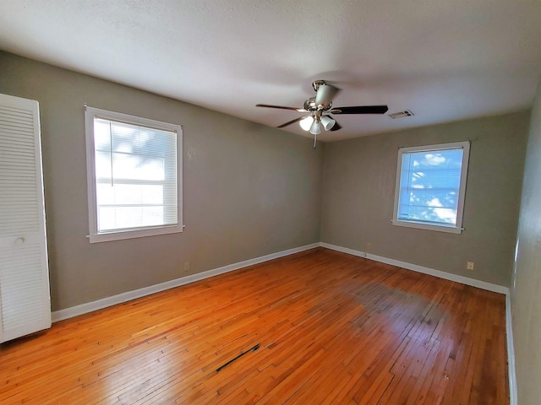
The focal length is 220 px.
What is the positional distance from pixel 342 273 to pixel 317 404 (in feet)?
7.99

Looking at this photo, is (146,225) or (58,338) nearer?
(58,338)

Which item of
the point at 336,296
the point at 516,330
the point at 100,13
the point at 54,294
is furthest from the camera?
the point at 336,296

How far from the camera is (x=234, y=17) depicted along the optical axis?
1.47m

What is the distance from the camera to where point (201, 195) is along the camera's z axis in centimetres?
329

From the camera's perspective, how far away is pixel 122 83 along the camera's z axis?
2.48m

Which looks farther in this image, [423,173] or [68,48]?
[423,173]

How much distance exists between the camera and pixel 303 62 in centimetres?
196

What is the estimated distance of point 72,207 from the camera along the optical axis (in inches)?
90.3

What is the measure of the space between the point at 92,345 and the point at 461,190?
5.00 meters

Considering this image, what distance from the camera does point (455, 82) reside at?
219 centimetres

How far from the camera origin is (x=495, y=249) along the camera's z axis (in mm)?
3197

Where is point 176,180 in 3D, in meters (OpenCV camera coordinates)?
(-1.28, -0.31, 3.00)

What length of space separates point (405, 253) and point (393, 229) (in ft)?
1.52

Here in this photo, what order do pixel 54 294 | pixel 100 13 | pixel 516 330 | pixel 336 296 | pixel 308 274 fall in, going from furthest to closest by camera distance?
pixel 308 274
pixel 336 296
pixel 54 294
pixel 516 330
pixel 100 13

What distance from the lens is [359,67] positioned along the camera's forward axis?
2.00 metres

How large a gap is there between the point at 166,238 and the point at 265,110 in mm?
2267

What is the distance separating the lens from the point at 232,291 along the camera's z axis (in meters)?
2.99

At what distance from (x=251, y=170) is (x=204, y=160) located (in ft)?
2.93

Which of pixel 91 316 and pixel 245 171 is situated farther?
pixel 245 171

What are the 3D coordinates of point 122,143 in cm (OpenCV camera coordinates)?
(-171, -69, 256)

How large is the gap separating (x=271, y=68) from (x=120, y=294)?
3030mm

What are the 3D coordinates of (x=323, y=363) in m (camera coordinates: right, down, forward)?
(0.43, 1.32, 1.81)
